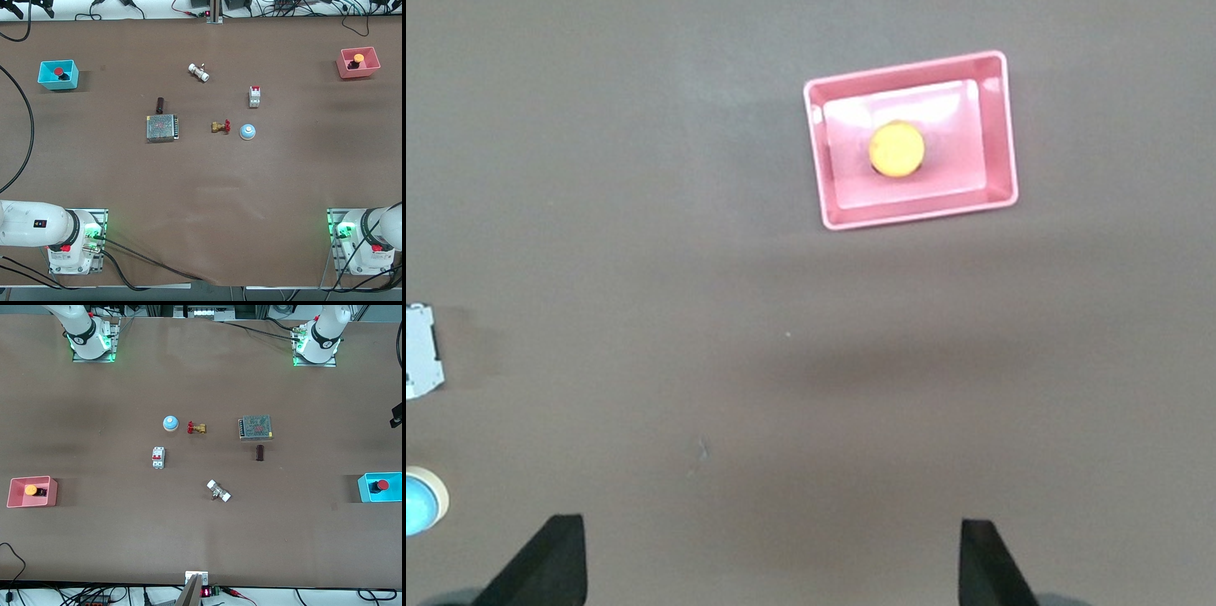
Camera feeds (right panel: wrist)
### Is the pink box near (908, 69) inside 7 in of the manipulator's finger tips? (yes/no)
No.

